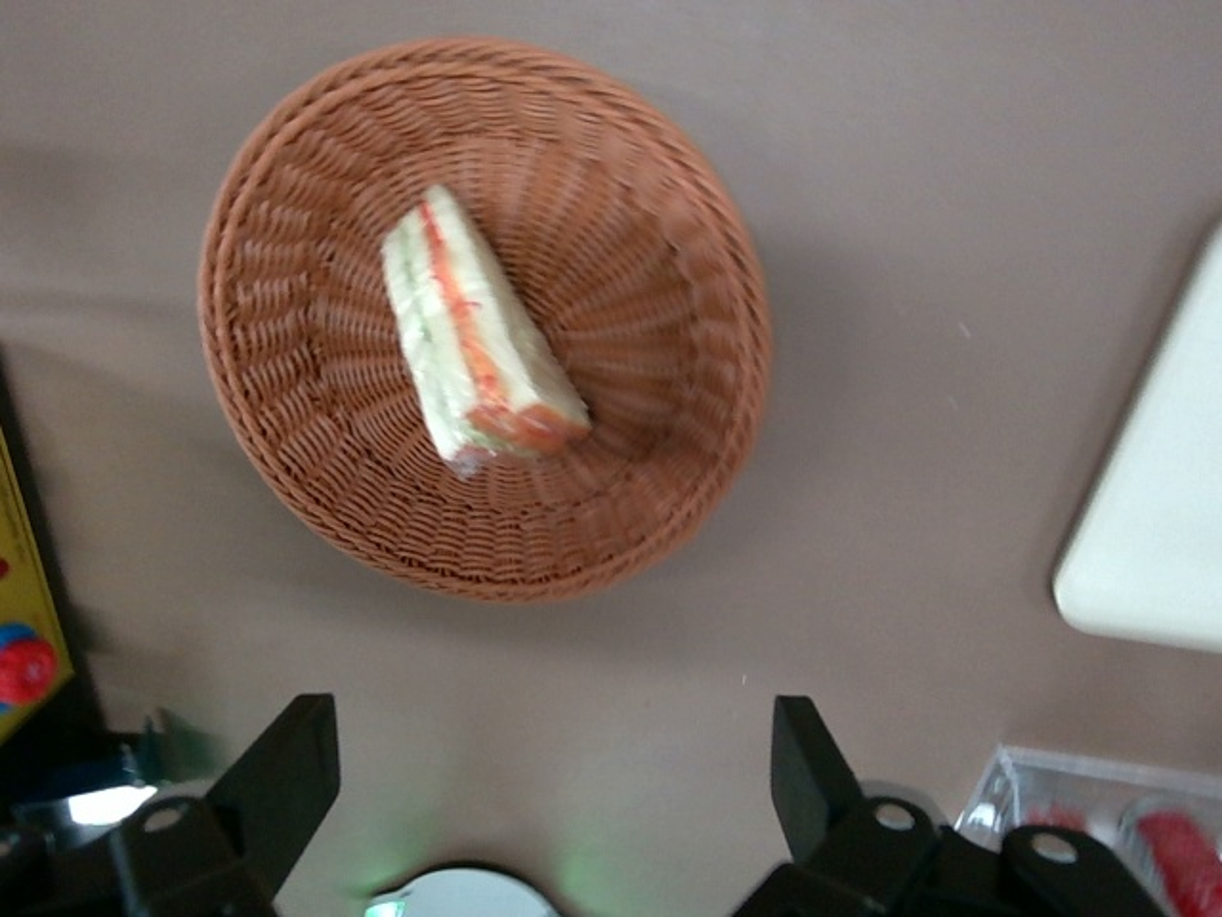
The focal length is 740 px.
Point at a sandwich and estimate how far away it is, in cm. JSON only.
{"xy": [480, 335], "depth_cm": 32.6}
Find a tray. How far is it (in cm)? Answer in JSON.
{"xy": [1156, 518], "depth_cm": 44.4}
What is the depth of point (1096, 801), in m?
0.55
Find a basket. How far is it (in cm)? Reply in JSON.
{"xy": [650, 480], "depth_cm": 43.2}
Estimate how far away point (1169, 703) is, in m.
0.51
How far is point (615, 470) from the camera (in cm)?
44.4
